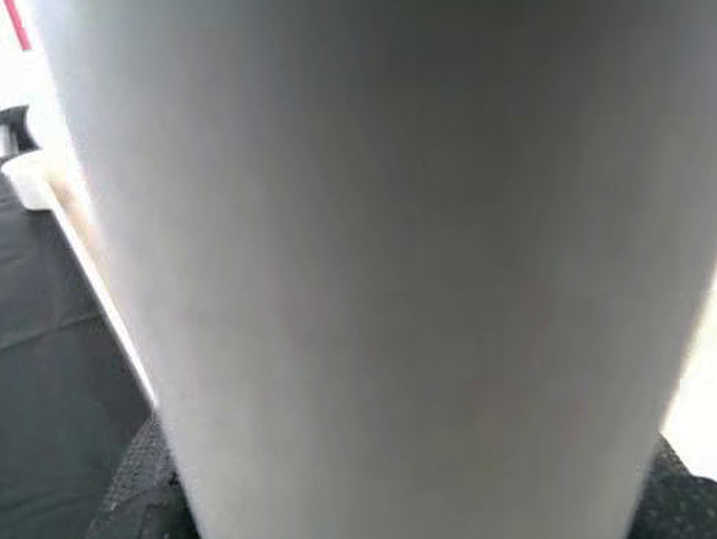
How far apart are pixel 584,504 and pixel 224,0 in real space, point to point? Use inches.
2.3 in
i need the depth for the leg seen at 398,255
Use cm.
4.4 cm
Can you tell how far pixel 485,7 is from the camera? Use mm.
37 mm
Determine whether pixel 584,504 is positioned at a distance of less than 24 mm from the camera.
no
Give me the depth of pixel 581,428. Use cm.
5.4 cm
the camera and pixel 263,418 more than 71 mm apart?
no
